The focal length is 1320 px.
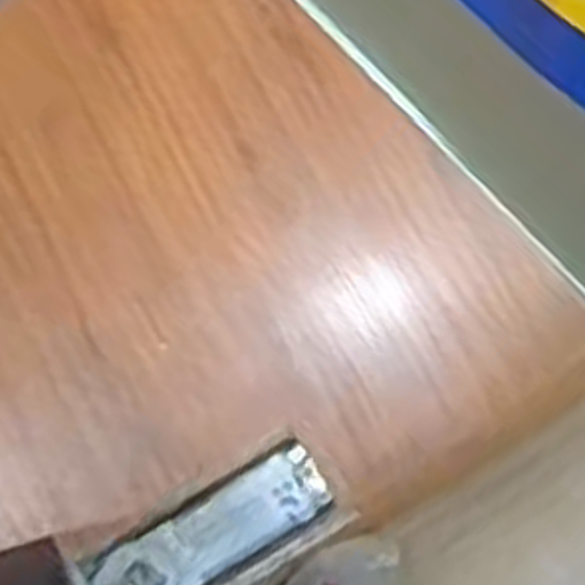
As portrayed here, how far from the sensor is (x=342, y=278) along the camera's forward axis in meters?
1.525

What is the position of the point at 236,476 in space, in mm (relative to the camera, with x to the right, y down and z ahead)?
(-60, 204, 1518)

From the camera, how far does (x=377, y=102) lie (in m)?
1.487

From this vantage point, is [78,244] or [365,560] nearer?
[365,560]

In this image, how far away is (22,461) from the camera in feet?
5.221

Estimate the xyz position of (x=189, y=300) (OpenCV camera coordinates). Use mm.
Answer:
(-119, 8, 1575)

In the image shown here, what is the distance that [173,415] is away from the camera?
1.567 meters

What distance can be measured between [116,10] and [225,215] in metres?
0.271

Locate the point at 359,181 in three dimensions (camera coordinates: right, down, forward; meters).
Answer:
(0.077, -0.127, 1.513)

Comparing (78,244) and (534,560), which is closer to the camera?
(534,560)

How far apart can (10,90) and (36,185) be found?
0.116 metres

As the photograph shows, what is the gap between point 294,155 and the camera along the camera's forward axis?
1.533 metres

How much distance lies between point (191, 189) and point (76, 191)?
0.457 feet

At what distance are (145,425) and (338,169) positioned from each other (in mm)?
369

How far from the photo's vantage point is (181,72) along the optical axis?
1.554m

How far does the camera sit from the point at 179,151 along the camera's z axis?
5.153 feet

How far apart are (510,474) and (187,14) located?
2.103 feet

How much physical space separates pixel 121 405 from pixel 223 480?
0.511 ft

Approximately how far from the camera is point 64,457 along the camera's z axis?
1.583 meters

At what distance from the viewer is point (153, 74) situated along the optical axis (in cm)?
156.1
